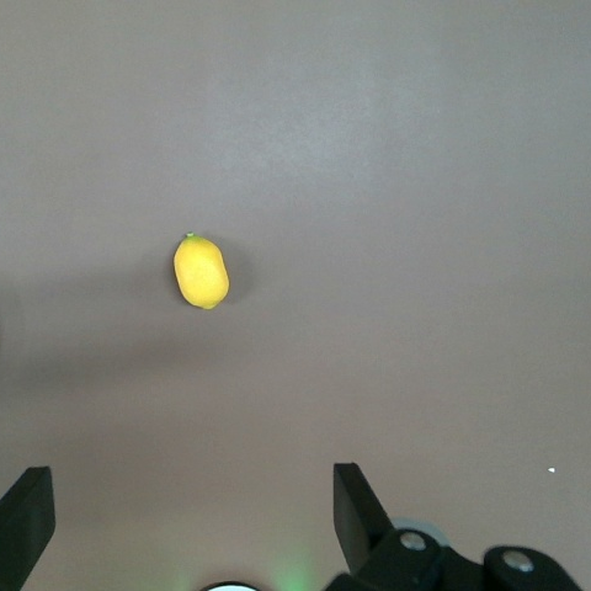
The estimated length of the lemon is 0.094 metres.
The lemon sits 0.548 metres from the camera.
The lemon is roughly 0.058 metres across.
